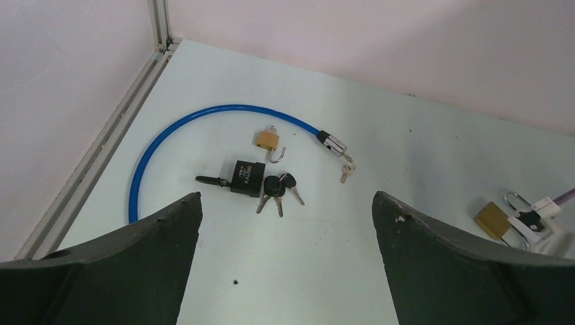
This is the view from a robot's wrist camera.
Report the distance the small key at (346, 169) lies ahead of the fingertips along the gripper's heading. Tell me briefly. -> Looks like 25.9 centimeters.
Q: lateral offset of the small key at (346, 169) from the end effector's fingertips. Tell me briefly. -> Probably 10.7 centimeters to the right.
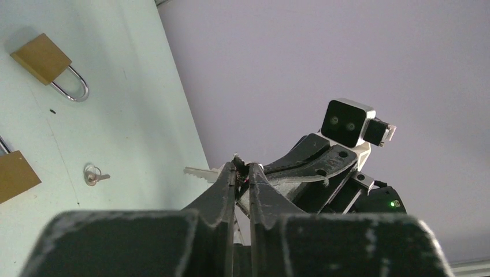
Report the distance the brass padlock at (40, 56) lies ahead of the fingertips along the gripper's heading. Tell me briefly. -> Looks like 22.6 centimeters.
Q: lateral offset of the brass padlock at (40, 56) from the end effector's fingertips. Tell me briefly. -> Probably 28.4 centimeters to the left.
